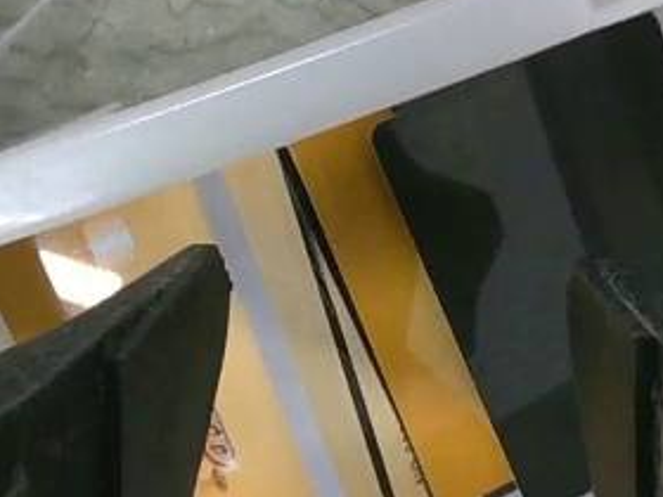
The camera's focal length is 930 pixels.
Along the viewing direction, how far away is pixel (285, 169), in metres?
about 0.179 metres

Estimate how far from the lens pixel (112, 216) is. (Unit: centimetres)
about 18.9 centimetres

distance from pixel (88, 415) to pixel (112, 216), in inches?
about 3.9 inches

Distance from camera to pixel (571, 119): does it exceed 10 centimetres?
yes

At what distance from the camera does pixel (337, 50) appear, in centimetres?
about 11.1 centimetres

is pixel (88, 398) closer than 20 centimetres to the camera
yes

